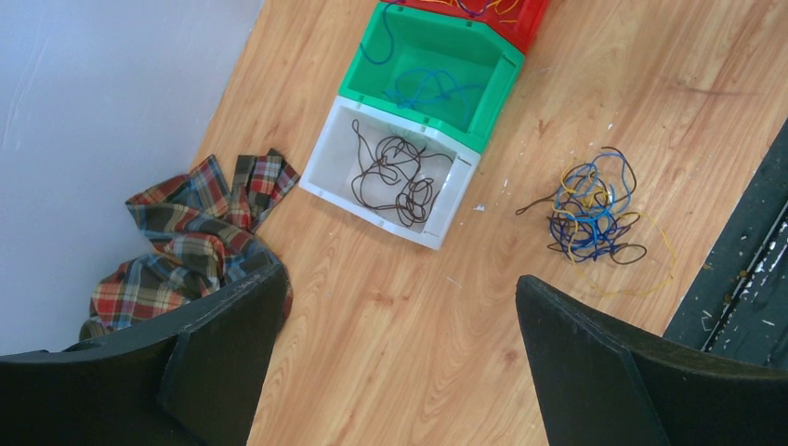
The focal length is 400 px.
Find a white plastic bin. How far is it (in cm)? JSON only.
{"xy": [329, 178], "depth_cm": 51.9}
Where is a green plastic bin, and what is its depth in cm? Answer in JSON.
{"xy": [441, 42], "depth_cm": 48.5}
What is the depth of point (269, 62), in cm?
63.5
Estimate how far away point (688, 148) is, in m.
0.405
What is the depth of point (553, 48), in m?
0.468
